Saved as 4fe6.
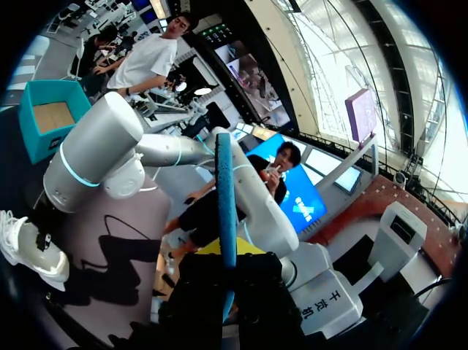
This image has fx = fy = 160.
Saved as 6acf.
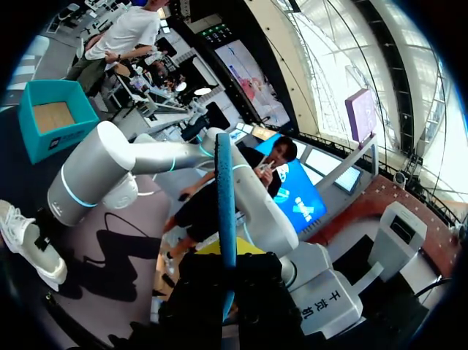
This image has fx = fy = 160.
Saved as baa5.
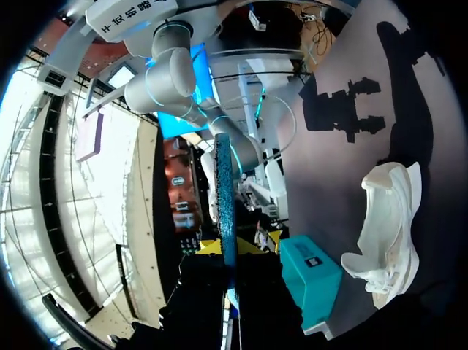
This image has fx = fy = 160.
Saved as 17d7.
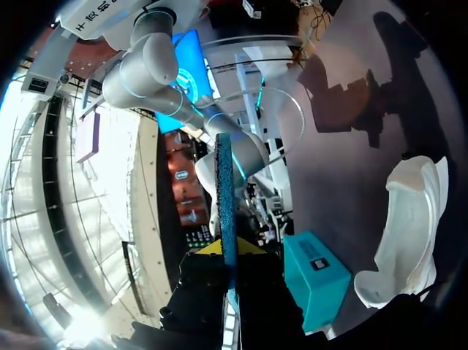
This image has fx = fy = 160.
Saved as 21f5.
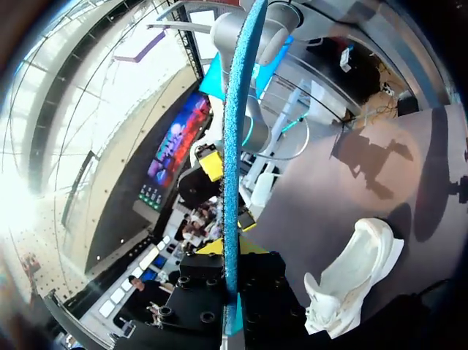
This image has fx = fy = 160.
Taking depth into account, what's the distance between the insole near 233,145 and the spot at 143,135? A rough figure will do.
About 6.2 m.

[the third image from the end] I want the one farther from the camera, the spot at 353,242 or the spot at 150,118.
The spot at 150,118.

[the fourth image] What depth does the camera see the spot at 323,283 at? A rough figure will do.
About 0.3 m.

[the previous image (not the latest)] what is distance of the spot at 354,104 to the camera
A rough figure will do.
About 0.2 m.

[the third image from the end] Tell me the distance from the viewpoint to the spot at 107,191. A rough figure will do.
About 3.6 m.

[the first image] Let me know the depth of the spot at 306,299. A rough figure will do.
About 0.3 m.

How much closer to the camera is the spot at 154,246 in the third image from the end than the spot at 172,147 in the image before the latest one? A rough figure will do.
1.7 m.

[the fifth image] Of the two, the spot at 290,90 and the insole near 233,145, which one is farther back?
The spot at 290,90.

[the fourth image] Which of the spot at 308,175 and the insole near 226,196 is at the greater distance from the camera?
The spot at 308,175.

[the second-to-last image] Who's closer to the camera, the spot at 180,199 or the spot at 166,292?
The spot at 166,292.

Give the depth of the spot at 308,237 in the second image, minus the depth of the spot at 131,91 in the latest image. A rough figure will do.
-1.5 m.

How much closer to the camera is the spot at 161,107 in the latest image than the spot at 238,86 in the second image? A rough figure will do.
1.1 m.

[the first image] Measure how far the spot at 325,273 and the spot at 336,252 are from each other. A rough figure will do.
About 1.9 m.

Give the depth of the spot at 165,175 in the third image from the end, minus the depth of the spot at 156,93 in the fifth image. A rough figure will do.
2.1 m.

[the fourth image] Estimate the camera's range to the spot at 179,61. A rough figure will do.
About 1.1 m.

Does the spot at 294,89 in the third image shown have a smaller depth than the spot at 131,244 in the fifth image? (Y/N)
Y.

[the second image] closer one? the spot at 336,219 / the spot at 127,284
The spot at 127,284.

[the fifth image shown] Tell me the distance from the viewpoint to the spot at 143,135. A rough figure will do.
About 5.0 m.

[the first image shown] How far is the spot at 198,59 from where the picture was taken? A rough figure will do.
About 5.3 m.

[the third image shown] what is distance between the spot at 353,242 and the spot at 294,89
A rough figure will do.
About 2.3 m.

